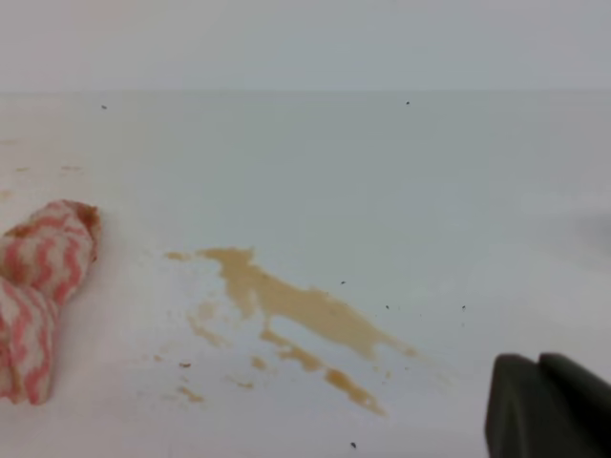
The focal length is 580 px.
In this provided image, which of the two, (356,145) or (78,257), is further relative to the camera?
(356,145)

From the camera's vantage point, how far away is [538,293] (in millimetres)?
423

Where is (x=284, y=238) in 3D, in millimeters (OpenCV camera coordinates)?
(-8, -6, 434)

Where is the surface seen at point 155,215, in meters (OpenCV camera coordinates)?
(-0.105, -0.023, 0.435)

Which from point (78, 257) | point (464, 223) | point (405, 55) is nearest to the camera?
point (78, 257)

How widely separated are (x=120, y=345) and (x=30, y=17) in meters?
0.349

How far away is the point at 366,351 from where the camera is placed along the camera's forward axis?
0.359 metres

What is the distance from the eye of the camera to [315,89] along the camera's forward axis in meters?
0.627

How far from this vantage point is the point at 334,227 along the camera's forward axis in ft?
1.482

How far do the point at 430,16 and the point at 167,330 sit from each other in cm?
44.0

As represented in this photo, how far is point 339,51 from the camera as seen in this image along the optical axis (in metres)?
0.607

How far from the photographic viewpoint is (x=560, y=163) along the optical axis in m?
0.573

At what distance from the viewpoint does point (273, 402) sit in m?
0.322

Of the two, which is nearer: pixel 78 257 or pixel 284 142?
pixel 78 257

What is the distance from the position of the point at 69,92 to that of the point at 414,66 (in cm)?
36.0

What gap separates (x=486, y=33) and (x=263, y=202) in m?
0.346

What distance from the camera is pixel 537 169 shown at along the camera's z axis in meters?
0.559

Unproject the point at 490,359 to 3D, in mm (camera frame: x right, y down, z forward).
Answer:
(123, 71, 367)

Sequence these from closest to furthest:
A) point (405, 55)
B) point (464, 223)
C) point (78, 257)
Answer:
point (78, 257) → point (464, 223) → point (405, 55)

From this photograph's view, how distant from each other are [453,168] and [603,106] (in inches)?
10.76

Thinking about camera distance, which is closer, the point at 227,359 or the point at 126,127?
the point at 227,359

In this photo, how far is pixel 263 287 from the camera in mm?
390

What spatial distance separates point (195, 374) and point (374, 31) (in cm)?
42.4
